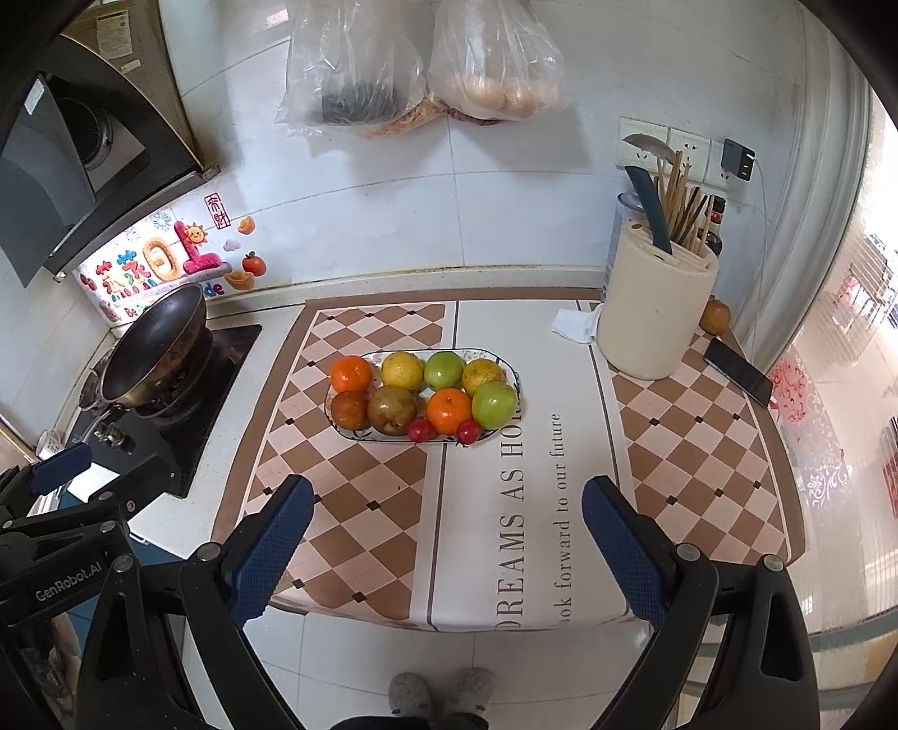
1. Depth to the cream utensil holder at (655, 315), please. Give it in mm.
That's 390 mm.
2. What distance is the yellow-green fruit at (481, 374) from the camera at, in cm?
That's 44.1 cm.
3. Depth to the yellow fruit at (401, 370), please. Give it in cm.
Approximately 45.9 cm.
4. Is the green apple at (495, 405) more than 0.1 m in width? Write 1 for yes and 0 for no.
0
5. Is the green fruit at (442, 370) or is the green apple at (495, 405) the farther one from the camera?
The green fruit is further.
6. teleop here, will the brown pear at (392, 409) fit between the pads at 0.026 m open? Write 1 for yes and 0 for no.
0
